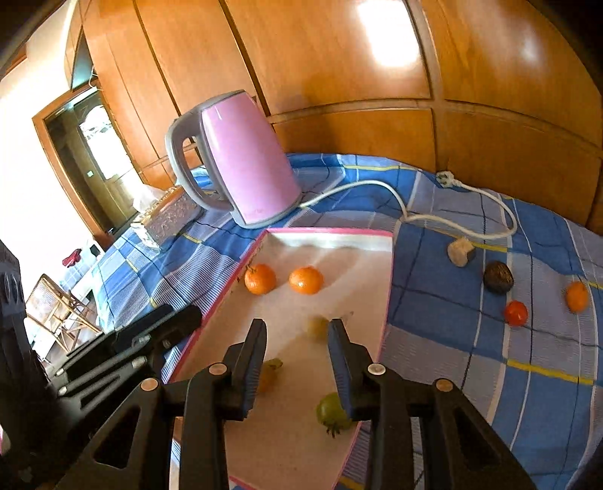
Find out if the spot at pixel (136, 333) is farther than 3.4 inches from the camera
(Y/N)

Y

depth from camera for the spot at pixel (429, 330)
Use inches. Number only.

7.8

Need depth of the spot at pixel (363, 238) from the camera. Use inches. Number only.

11.2

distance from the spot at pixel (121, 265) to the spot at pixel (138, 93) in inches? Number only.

30.1

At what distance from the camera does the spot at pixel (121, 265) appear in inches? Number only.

21.9

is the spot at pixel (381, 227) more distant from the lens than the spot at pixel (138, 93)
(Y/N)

N

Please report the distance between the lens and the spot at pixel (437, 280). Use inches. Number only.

9.1

